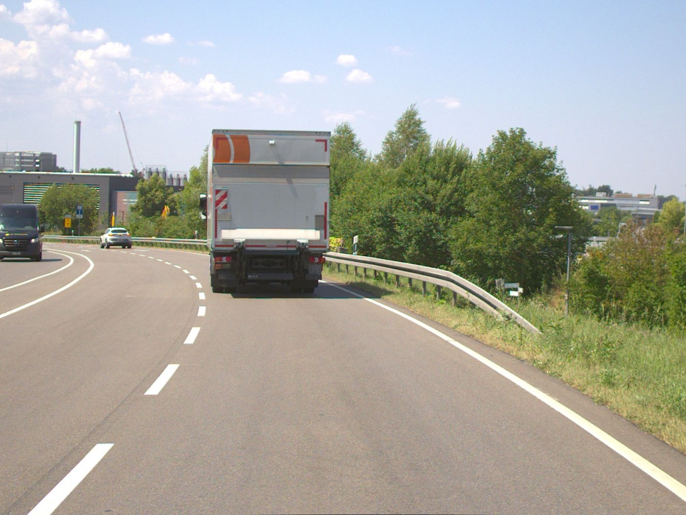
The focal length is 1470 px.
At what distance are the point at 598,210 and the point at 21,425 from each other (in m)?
59.4

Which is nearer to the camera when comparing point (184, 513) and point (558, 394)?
point (184, 513)

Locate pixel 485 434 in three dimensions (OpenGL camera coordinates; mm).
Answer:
(1083, -1340, -11156)

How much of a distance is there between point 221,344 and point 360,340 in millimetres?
2088

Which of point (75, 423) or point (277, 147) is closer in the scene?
point (75, 423)

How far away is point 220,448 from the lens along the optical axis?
10512 mm

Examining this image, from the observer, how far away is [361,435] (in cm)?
1109

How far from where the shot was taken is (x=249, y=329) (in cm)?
2269

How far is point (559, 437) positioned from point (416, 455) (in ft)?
5.14

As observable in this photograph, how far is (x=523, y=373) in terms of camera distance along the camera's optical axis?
16.1 m

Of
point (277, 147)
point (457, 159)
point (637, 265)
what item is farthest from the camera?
point (457, 159)

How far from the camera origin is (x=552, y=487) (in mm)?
8922

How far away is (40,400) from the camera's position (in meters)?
13.3

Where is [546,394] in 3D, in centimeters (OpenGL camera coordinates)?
(196, -131, -1416)

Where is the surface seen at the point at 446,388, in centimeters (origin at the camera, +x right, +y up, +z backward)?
(102, -128, -1451)

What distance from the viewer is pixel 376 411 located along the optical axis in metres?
12.5

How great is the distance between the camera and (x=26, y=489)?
8819 millimetres

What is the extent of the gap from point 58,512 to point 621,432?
502 cm

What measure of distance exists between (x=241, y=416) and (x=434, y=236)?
63486 millimetres

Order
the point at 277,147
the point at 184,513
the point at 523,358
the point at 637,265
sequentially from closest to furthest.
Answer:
the point at 184,513 < the point at 523,358 < the point at 277,147 < the point at 637,265

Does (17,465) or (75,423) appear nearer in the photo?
(17,465)

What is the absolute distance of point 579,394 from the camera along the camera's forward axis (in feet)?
46.3

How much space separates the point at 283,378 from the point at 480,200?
55629mm
